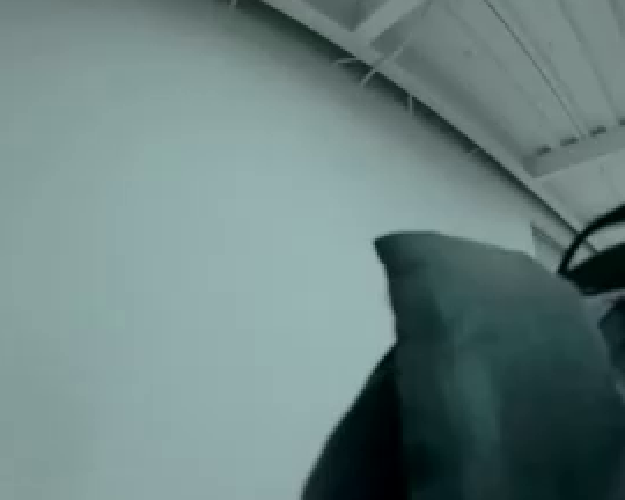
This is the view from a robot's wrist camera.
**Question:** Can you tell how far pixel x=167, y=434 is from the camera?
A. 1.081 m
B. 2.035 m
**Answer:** A.

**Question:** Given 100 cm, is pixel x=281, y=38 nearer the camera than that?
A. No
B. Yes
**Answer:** A.

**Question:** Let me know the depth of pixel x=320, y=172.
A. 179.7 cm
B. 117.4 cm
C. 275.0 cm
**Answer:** A.

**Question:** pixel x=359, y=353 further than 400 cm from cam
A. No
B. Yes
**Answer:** A.

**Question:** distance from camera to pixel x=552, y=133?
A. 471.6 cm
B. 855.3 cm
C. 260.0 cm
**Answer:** C.

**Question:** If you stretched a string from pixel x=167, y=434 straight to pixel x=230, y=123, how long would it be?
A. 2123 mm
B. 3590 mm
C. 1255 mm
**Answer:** C.

